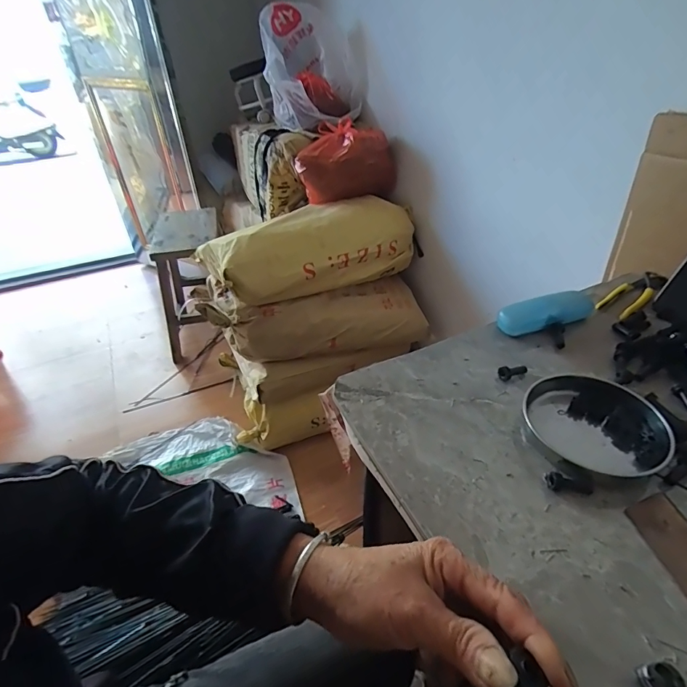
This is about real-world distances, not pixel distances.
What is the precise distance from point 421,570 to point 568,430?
312 millimetres

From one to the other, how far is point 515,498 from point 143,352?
2.00 metres

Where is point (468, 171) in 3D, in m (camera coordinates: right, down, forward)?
(0.477, -0.658, 1.573)

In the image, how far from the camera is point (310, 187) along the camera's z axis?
1394 mm

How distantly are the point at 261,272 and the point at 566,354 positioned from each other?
2.451 feet

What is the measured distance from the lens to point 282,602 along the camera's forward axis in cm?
26.7

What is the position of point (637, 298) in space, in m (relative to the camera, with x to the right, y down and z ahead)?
(0.486, -0.075, 0.678)

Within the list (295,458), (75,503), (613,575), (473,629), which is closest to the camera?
(473,629)

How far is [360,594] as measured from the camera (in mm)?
238

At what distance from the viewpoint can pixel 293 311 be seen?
119.0cm

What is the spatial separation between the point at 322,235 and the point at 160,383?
1067 millimetres

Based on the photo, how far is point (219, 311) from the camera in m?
1.20

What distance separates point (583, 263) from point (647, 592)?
4.876 ft

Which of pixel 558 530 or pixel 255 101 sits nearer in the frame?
pixel 558 530

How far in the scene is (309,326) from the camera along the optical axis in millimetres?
1223

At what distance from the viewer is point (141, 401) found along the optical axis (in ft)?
5.59

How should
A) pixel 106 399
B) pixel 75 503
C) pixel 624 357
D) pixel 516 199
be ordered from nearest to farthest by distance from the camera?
pixel 75 503
pixel 624 357
pixel 516 199
pixel 106 399

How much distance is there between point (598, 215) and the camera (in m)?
1.51

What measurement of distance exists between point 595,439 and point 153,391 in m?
1.68

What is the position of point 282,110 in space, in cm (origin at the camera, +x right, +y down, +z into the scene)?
(-21.9, -84.0, 148.2)

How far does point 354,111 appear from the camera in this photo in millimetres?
1489

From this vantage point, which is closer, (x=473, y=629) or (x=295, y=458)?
(x=473, y=629)

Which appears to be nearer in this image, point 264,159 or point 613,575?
point 613,575
